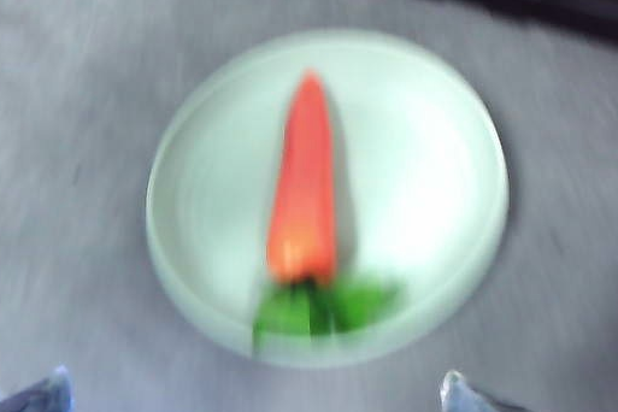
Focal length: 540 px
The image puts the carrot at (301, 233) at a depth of 28 centimeters.
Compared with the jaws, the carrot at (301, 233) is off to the right.
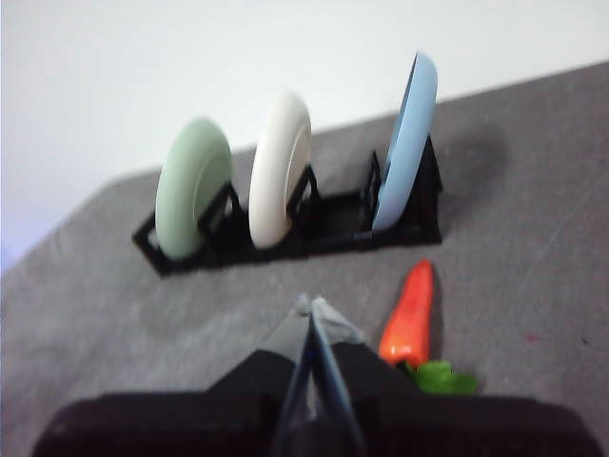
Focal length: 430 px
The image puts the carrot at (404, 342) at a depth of 34 centimeters.
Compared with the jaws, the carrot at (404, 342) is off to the right.
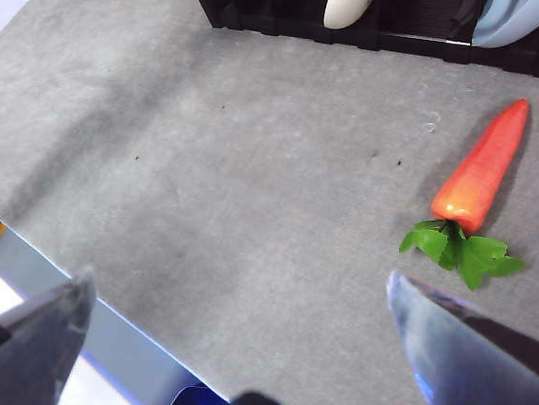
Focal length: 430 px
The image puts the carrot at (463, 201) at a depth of 32 centimeters.
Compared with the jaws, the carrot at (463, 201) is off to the right.
